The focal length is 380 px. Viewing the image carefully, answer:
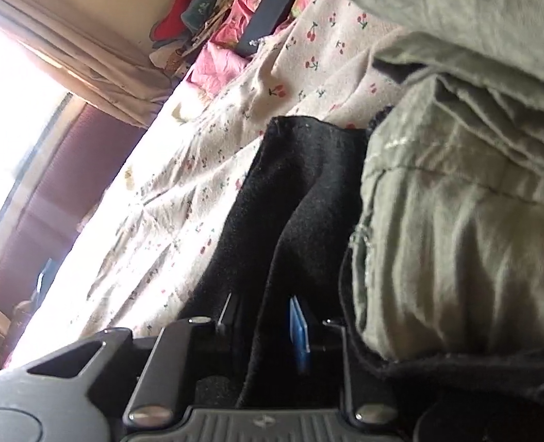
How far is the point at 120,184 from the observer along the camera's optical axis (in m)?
0.83

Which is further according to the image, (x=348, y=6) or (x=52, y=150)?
(x=52, y=150)

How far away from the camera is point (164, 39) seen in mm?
1632

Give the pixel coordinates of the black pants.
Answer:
(299, 184)

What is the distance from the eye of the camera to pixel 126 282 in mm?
426

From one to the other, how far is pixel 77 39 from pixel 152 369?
6.933 feet

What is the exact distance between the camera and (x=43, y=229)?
1.83m

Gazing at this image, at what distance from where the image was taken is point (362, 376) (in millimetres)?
68

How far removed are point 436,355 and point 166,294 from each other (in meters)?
0.23

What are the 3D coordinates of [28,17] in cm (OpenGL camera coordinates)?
(-129.1, 107.7, -154.0)

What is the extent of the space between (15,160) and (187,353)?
2439mm

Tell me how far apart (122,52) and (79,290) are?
1624 millimetres

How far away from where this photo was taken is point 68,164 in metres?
1.84

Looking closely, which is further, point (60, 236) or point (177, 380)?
point (60, 236)

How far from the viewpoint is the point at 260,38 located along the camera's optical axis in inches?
20.72

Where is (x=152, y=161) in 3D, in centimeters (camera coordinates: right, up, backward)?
(-19.6, 9.8, -60.7)

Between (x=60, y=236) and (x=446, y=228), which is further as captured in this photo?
(x=60, y=236)

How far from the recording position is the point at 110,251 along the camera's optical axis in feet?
1.78
